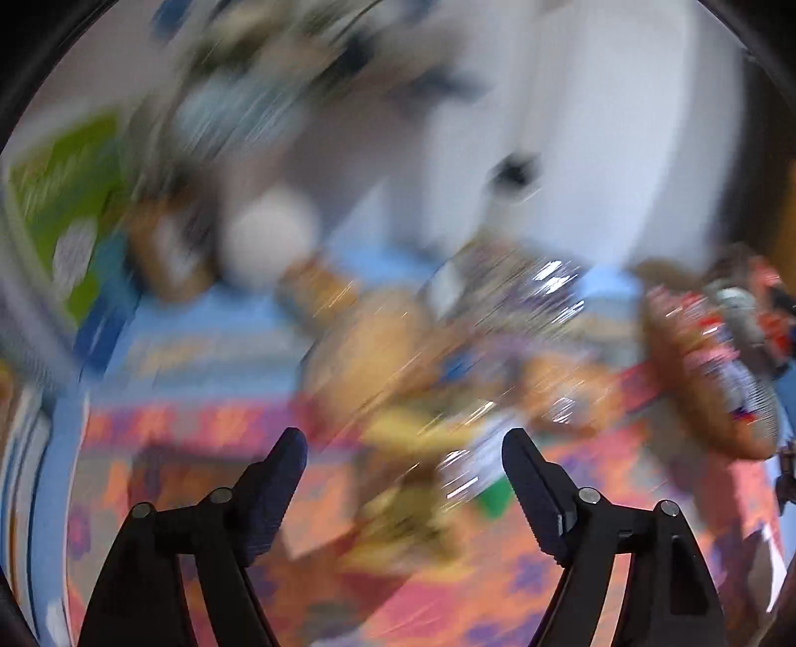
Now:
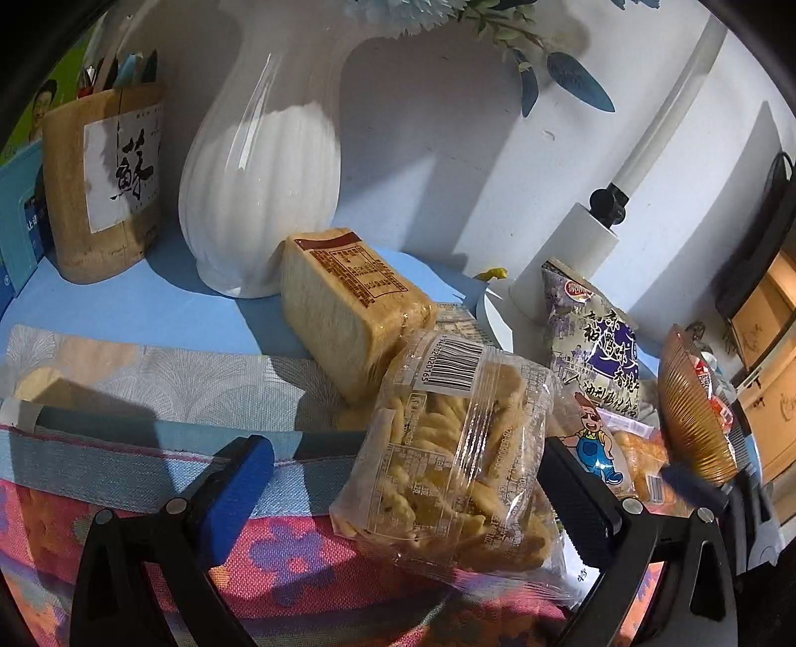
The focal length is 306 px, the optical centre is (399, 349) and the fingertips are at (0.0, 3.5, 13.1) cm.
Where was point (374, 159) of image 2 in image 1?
[337, 197]
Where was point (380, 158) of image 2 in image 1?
[341, 195]
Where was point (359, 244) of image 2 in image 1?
[319, 266]
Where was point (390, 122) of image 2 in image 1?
[338, 172]
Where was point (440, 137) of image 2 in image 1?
[378, 167]
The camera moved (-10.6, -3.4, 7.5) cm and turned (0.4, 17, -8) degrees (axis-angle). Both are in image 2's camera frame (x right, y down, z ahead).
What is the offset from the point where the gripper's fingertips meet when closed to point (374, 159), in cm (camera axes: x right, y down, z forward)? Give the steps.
In image 1: (337, 197)
Lens distortion: noticeable, but triangulation still works here
With the camera's turn undone = (337, 197) rotated by (-0.4, -17, 8) degrees = (259, 170)
Shift in x = 259 - 374 = -115 px
Pixels from centre = 259 - 399 = -140 px
Depth = (focal length * move right - pixels from centre * move ahead) / shift = (306 * (-10.6) - (-140) * 7.5) / (-115) = (-3243.6 - (-1050)) / (-115) = -2193.6 / (-115) = 19.1 cm
Right of the camera ≈ -1.8 cm
Down from the camera ≈ -13.8 cm
Offset = (right, down, depth) - fingertips = (-1.8, -13.8, 19.1) - (0.0, 3.5, 13.1) = (-1.8, -17.3, 6.0) cm
Would closing now pinch that exact spot? no
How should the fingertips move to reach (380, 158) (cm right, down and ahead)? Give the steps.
In image 1: (341, 195)
Lens distortion: noticeable, but triangulation still works here
With the camera's turn undone = (341, 195) rotated by (-0.4, -17, 8) degrees = (264, 169)
Shift in x = 264 - 380 = -116 px
Pixels from centre = 264 - 399 = -135 px
Depth = (focal length * move right - pixels from centre * move ahead) / shift = (306 * (-10.6) - (-135) * 7.5) / (-116) = (-3243.6 - (-1012.5)) / (-116) = -2231.1 / (-116) = 19.2 cm
Right of the camera ≈ -1.4 cm
Down from the camera ≈ -13.9 cm
Offset = (right, down, depth) - fingertips = (-1.4, -13.9, 19.2) - (0.0, 3.5, 13.1) = (-1.4, -17.4, 6.1) cm
Would closing now pinch that exact spot? no
